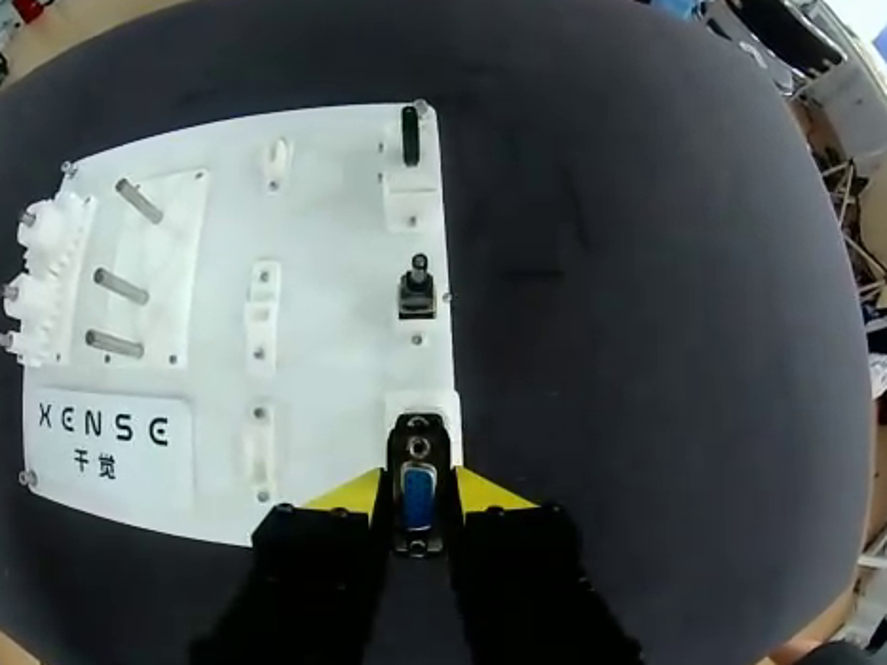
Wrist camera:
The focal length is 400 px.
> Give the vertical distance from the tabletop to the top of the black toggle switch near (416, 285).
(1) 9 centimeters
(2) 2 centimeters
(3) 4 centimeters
3
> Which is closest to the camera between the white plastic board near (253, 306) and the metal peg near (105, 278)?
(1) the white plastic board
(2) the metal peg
2
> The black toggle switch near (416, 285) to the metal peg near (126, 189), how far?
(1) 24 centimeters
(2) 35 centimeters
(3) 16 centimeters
3
